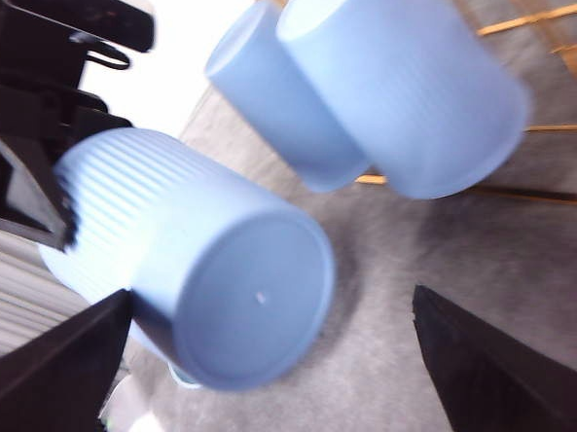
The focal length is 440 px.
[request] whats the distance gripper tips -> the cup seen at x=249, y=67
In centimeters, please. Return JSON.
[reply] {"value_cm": 15.5}
